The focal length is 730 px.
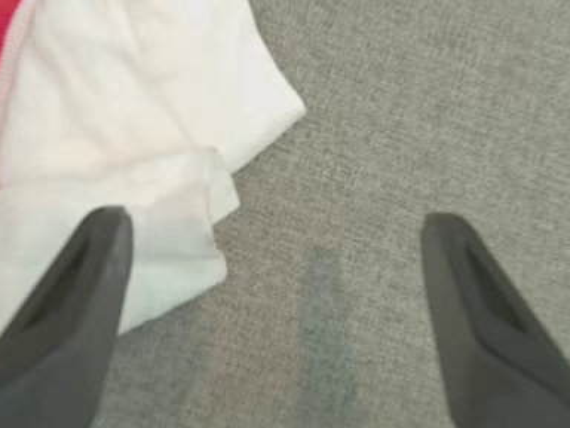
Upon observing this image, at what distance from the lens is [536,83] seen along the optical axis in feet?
0.609

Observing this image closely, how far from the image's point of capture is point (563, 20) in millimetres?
189

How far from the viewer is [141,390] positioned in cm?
16.3

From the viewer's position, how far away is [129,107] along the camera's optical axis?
146 millimetres

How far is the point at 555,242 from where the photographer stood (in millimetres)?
182

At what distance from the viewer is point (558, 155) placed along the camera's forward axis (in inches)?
7.26

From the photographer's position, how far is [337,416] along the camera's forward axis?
6.68 inches

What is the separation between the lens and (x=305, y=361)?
0.169 metres

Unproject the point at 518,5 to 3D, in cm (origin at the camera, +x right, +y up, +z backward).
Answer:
(6.0, 5.4, -18.7)

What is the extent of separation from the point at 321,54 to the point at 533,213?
0.065 metres

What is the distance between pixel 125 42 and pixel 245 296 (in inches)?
2.46

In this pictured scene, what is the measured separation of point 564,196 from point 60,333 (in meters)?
0.139

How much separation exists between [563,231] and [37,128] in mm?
125

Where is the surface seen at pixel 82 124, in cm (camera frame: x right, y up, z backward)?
(-4.1, 1.8, -14.5)

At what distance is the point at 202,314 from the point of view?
0.166 m

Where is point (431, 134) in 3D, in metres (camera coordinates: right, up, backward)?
(0.036, 0.020, -0.179)

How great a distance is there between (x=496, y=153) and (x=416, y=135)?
0.068ft
